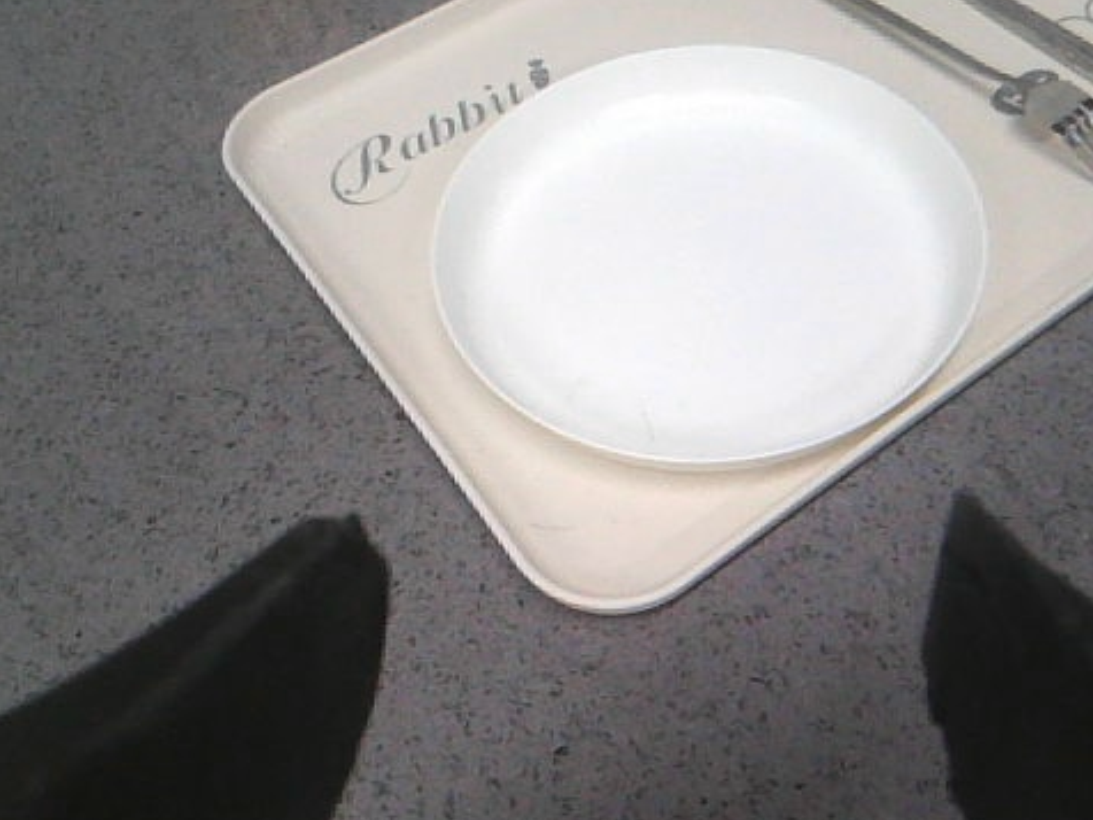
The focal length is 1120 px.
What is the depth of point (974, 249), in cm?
36.9
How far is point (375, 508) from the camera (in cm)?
34.3
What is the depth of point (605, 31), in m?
0.470
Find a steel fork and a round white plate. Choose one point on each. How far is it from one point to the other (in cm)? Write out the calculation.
Steel fork: at (1050, 106), depth ≈ 42.1 cm
Round white plate: at (712, 251), depth ≈ 39.1 cm
Offset in the image plane ≈ 13.9 cm
Depth offset = 42.1 - 39.1 = 3.0 cm
Straight-line distance = sqrt(offset in the image plane^2 + depth offset^2) = sqrt(13.9^2 + 3.0^2) = 14.2 cm
